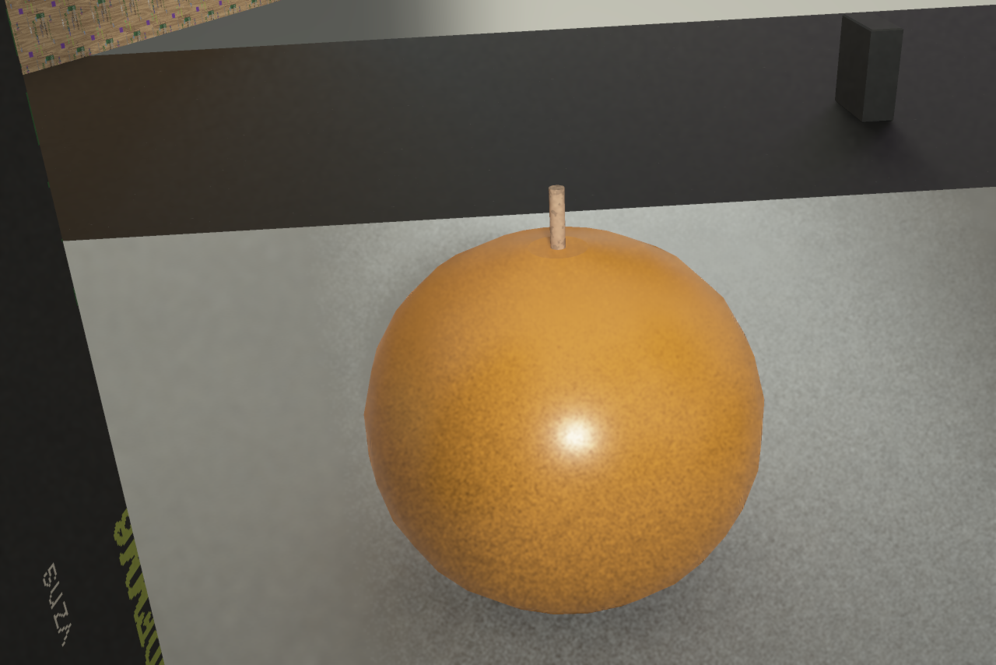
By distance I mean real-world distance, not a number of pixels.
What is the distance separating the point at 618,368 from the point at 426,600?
0.07m

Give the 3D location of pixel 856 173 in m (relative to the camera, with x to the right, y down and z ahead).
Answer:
(0.838, -0.372, 2.552)

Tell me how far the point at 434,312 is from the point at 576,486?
0.04 m

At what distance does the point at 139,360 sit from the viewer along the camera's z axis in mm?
291

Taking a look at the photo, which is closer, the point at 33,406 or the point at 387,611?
the point at 33,406

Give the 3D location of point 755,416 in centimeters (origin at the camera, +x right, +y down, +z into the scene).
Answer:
(4.1, 1.4, 17.6)

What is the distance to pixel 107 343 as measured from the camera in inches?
11.87

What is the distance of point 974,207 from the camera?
14.27 inches

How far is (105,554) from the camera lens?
0.458ft

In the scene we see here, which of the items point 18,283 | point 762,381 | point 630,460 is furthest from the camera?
point 762,381

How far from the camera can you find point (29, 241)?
122 millimetres

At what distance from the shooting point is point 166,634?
0.19m

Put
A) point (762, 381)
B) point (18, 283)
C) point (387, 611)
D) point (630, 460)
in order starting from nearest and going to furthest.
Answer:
point (18, 283) → point (630, 460) → point (387, 611) → point (762, 381)

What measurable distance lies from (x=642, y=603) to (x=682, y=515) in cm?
3.6

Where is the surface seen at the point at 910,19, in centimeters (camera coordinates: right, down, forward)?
(154.9, -117.5, 410.4)

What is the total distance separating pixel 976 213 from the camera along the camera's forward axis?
0.36m

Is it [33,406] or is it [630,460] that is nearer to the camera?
[33,406]

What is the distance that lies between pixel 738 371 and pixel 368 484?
0.304 feet

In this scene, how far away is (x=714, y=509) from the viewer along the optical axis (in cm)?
17.0

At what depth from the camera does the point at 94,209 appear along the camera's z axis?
2582 millimetres

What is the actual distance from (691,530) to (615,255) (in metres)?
0.04

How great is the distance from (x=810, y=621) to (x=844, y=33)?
3086 mm

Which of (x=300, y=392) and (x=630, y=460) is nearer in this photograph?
(x=630, y=460)
